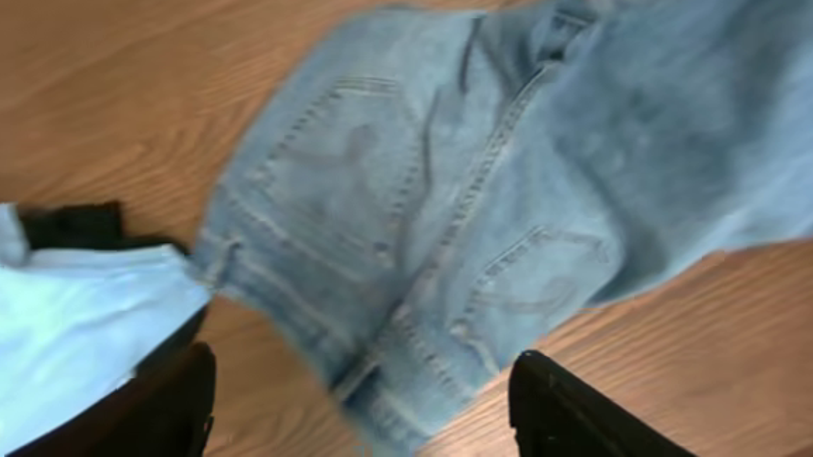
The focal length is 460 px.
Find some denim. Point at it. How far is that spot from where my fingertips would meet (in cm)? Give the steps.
Where the fingertips would meet: at (362, 366), depth: about 9.5 cm
Denim: at (500, 162), depth: about 41.6 cm
Ahead = object depth - fingertip depth = 41.6 - 9.5 = 32.1 cm
Right of the fingertips: about 12.2 cm
Down from the fingertips: about -7.3 cm
Total distance = sqrt(ahead^2 + right^2 + down^2) = sqrt(32.1^2 + 12.2^2 + (-7.3)^2) = 35.1 cm
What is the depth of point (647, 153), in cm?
38.1
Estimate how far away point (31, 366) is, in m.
0.343
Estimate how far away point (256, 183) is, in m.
0.425
